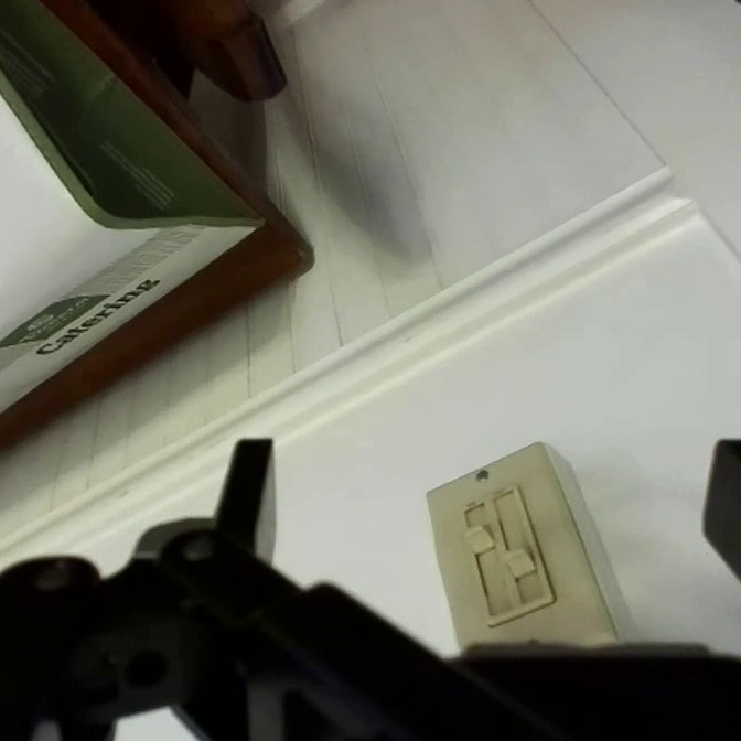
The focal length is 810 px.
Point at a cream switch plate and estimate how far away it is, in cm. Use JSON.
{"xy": [526, 569], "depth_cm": 36.9}
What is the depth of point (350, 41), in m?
0.960
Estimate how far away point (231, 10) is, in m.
0.372
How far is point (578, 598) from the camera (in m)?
0.353
